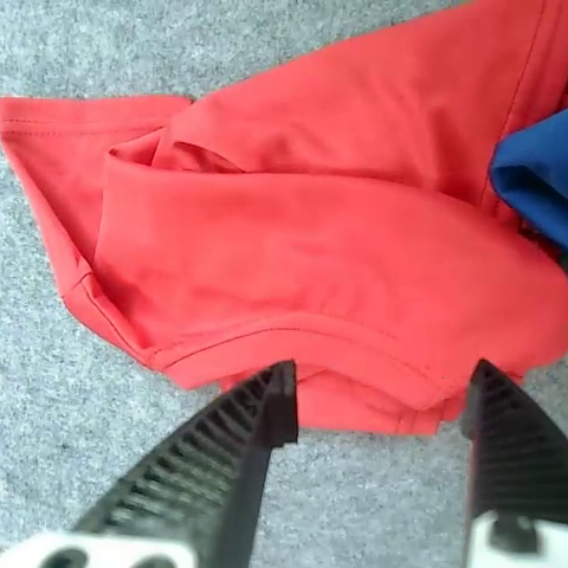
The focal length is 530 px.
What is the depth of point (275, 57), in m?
0.244
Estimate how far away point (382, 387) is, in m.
0.219
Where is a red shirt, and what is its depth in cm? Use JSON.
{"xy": [340, 236], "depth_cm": 21.8}
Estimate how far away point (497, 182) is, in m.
0.198
